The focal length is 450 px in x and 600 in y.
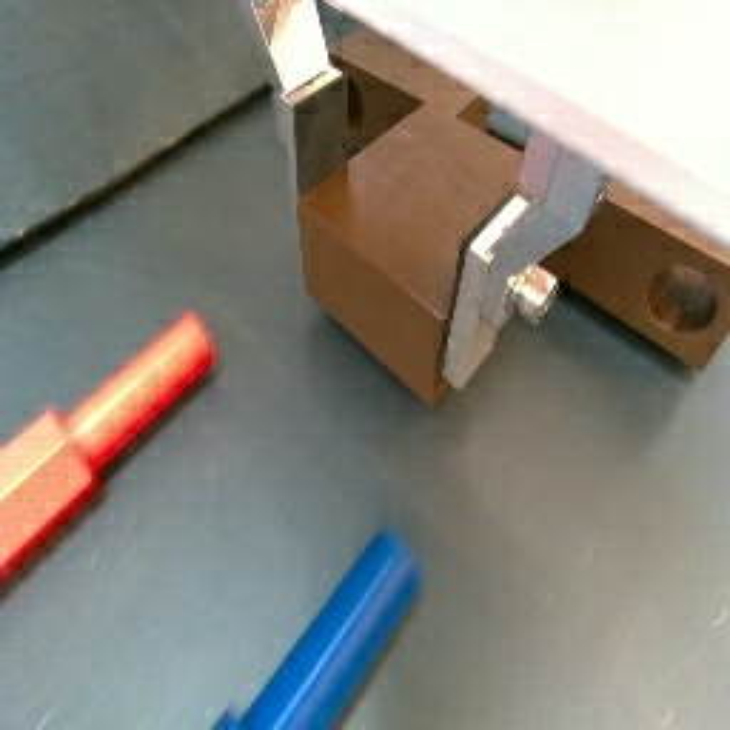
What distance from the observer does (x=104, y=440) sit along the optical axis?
13.0 centimetres

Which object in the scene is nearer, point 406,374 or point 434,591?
point 434,591

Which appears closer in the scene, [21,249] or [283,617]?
[283,617]

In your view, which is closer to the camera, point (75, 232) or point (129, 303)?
point (129, 303)

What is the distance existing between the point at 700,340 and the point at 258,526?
0.165m

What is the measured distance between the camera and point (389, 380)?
6.14 inches

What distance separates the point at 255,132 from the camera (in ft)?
0.797

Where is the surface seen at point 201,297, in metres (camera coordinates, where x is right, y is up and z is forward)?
(-0.062, 0.021, 0.178)

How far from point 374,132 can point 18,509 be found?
20.0 cm

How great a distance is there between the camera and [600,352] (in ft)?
0.528

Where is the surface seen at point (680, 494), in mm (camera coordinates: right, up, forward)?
(97, -28, 132)

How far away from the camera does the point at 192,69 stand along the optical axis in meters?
0.231

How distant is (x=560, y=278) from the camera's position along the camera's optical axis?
17.1 cm

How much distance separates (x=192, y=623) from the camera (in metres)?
0.117

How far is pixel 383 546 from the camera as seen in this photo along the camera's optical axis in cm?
10.9

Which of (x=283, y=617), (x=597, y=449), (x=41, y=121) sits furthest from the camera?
(x=41, y=121)

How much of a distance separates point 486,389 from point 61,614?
13.6 centimetres

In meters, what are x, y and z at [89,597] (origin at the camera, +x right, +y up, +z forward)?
(-0.072, -0.047, 0.120)

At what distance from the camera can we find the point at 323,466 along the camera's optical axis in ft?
0.458

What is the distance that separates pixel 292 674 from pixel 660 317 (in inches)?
6.51

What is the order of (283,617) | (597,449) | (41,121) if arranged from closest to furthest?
(283,617), (597,449), (41,121)

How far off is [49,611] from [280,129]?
13.3cm

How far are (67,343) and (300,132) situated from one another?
10.6 cm
